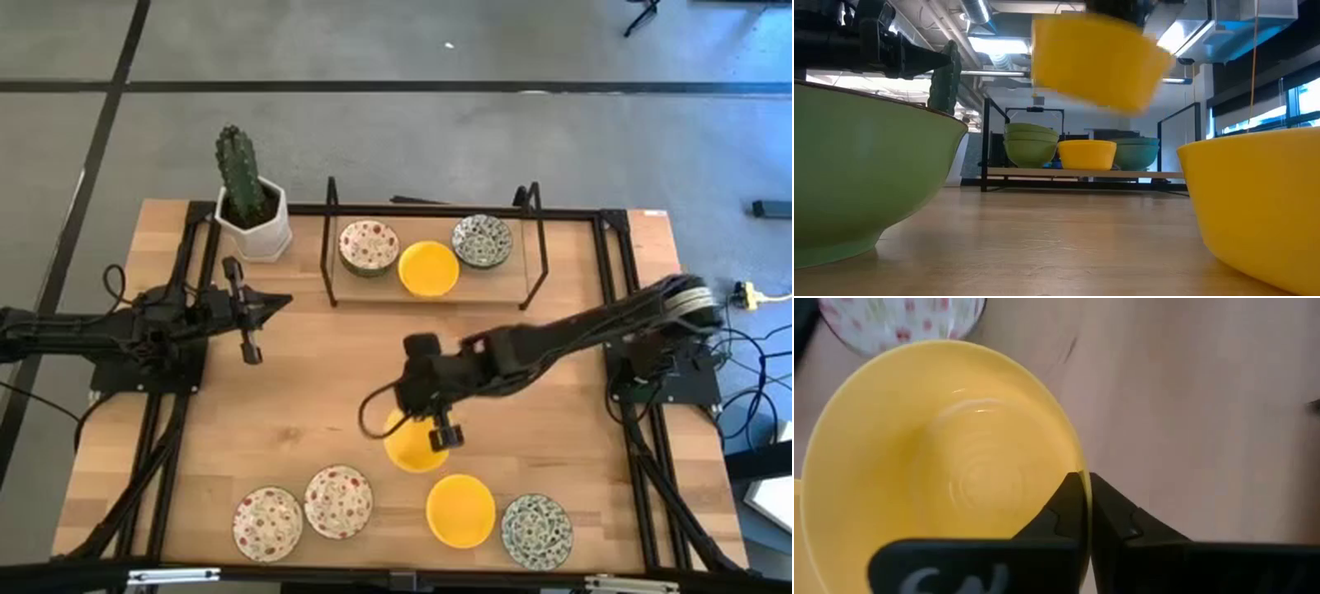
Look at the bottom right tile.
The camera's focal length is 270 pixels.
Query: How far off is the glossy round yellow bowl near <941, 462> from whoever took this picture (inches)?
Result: 5.3 inches
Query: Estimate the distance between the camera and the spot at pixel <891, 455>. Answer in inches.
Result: 5.1 inches
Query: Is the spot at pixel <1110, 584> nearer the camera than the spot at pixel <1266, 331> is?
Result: Yes
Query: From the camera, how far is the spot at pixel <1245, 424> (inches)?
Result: 9.5 inches
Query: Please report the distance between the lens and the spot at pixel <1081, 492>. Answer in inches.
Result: 3.3 inches
